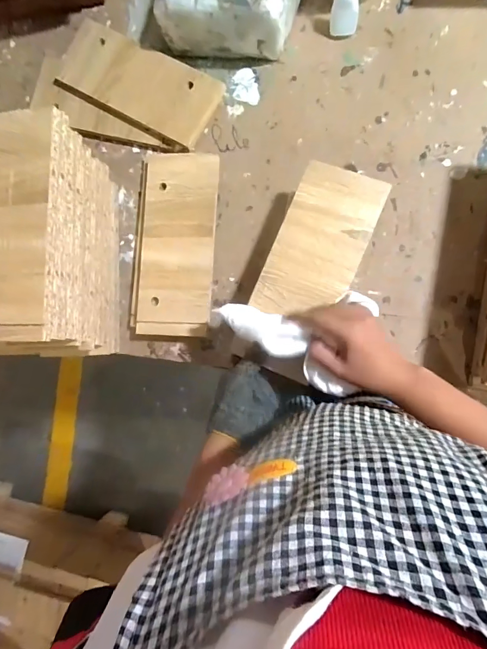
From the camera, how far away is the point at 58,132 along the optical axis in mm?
476

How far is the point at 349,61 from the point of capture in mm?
608

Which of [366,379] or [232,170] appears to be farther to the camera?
[232,170]

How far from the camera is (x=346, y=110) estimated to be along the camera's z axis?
1.991 feet

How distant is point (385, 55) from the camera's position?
0.598 meters

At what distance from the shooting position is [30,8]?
0.682 m

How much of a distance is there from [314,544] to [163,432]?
1.390 m

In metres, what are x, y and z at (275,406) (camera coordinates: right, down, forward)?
(0.044, 0.114, 0.516)

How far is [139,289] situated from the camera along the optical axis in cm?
61.1

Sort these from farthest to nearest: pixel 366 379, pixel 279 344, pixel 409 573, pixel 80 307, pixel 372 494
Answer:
pixel 80 307, pixel 279 344, pixel 366 379, pixel 372 494, pixel 409 573

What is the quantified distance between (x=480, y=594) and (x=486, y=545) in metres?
0.033

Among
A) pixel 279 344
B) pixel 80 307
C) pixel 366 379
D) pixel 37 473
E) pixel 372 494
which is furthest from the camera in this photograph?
pixel 37 473

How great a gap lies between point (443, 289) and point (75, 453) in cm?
155.4

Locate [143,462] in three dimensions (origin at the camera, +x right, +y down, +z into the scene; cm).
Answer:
(-41.1, 56.5, 153.0)

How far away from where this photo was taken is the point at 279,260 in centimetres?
52.5

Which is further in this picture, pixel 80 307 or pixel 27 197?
pixel 80 307

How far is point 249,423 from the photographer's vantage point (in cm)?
47.8

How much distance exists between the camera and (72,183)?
0.519m

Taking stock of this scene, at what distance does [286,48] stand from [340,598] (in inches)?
29.49

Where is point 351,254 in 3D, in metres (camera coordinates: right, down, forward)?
(0.149, -0.097, 0.511)

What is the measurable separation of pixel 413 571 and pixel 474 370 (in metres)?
0.415

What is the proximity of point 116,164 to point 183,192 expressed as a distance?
0.158 metres

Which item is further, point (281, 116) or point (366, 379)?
point (281, 116)
